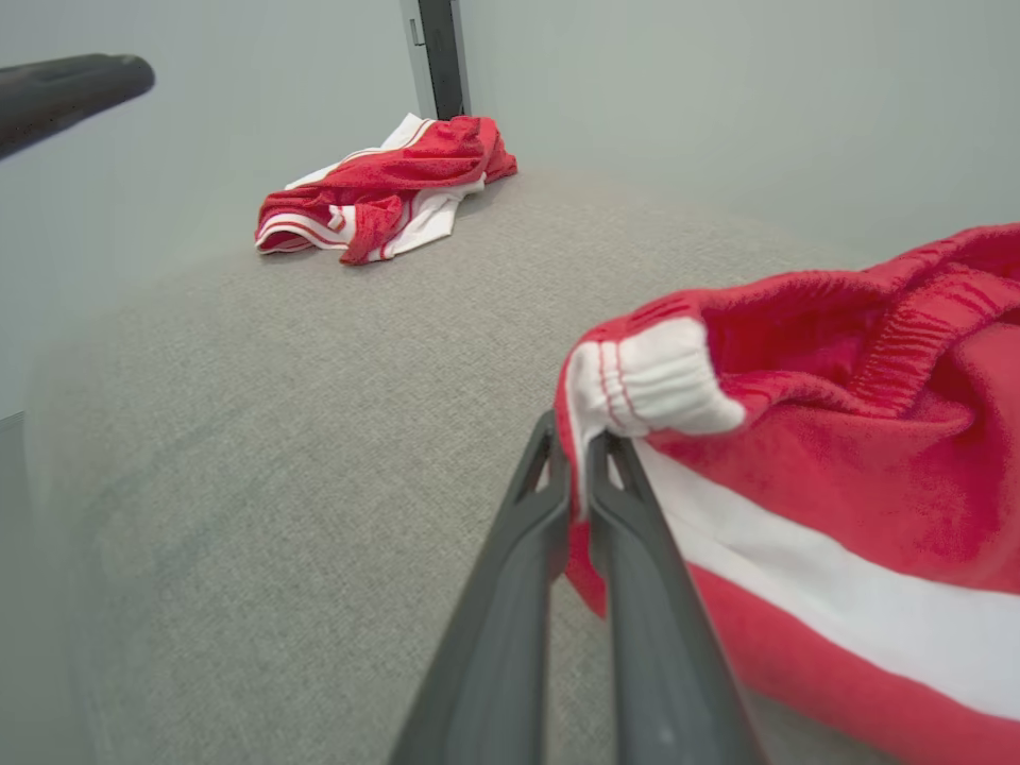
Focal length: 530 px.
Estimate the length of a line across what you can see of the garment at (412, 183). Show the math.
Real size ≈ 19.0 cm
Endpoints: (297, 250), (499, 134)
Size in the image = sqrt((499 - 297)^2 + (250 - 134)^2) = 233 px
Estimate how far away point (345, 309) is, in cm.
32.1
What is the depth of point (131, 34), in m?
0.584
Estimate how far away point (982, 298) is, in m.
0.143
